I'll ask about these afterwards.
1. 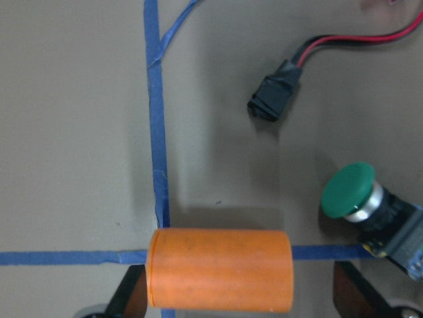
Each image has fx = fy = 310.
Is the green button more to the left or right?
right

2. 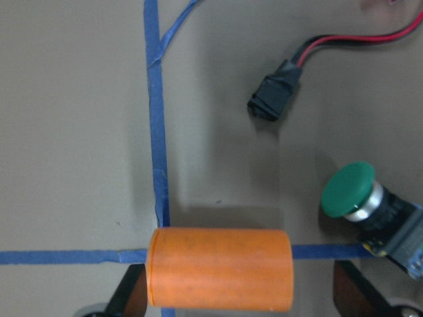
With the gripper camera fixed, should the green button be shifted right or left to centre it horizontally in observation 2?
left

